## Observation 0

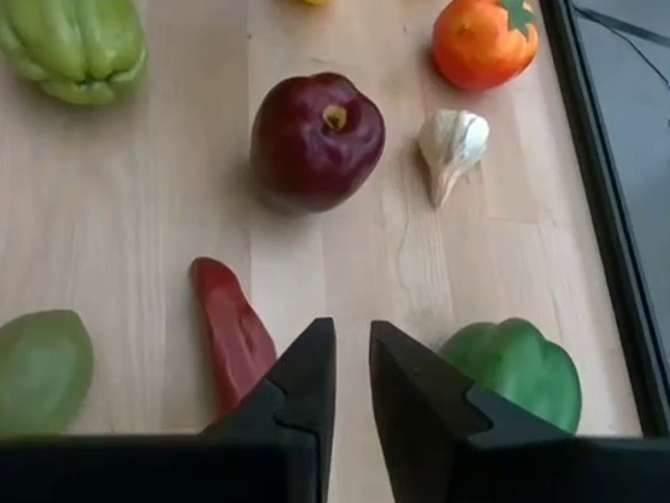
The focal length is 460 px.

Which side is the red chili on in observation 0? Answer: Left.
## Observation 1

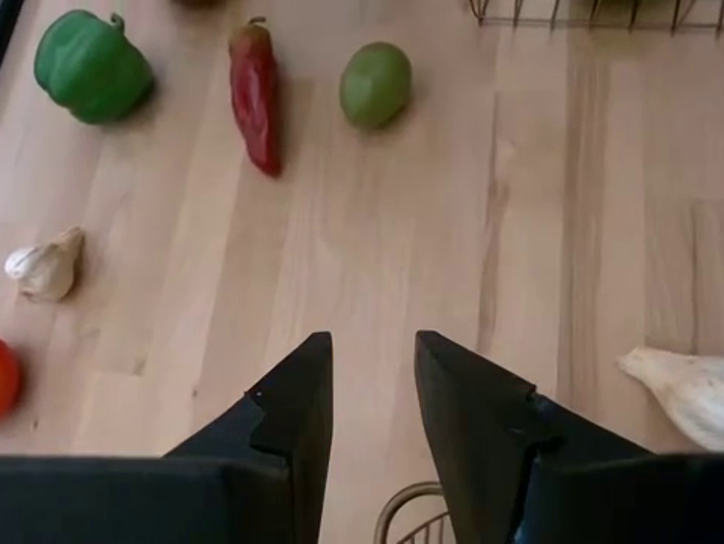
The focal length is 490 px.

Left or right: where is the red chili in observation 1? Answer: Left.
